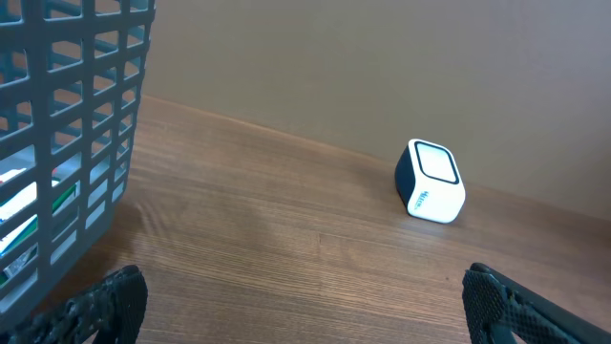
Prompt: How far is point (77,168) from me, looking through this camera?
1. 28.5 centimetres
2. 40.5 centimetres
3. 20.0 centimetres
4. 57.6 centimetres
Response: 3.

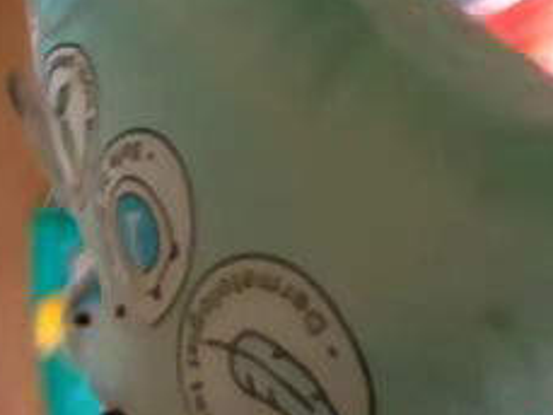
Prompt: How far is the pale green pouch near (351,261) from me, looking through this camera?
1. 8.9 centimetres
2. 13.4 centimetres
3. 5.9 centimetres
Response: 3.

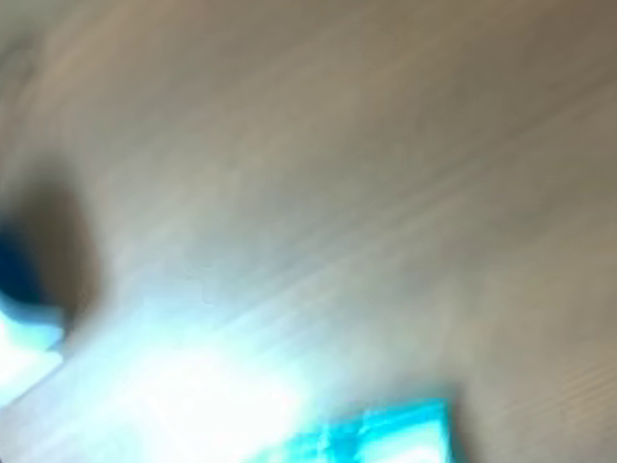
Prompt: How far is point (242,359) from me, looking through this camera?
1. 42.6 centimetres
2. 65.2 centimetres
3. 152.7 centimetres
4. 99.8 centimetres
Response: 1.

